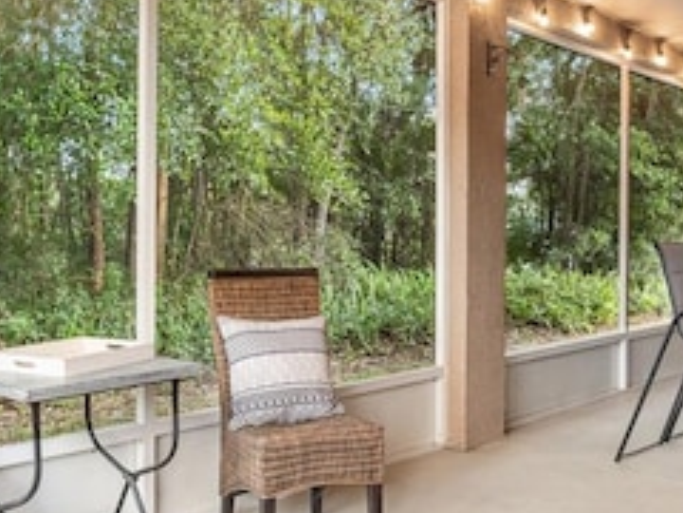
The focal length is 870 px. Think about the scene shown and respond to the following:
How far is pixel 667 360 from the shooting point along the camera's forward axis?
277 inches

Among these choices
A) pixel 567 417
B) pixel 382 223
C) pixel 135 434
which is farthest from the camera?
pixel 567 417

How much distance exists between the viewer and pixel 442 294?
4.71m

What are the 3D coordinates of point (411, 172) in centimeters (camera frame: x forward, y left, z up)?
(455, -35, 44)

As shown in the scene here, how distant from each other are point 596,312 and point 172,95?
3.87 meters

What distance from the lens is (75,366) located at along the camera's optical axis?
2469mm

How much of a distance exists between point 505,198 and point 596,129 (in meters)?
1.66

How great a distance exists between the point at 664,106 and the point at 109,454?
18.5 feet

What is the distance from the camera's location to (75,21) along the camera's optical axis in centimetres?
311

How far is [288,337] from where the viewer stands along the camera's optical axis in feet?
10.8

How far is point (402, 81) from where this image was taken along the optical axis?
454 cm

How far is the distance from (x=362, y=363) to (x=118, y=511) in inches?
64.7

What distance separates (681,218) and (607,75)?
1694 mm

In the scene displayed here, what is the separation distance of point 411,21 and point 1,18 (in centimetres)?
233

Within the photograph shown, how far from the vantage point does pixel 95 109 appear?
3.18m

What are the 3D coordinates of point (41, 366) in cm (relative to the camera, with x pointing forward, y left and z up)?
(243, 85, -31)

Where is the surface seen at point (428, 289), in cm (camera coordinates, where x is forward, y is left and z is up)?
(466, -45, -17)

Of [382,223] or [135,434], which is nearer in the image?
[135,434]

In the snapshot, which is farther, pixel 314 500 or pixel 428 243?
pixel 428 243

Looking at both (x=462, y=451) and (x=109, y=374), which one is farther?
(x=462, y=451)

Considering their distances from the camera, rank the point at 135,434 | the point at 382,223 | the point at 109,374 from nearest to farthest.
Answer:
the point at 109,374 → the point at 135,434 → the point at 382,223

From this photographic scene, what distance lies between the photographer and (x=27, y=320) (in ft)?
9.87

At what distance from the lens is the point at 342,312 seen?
4207 mm
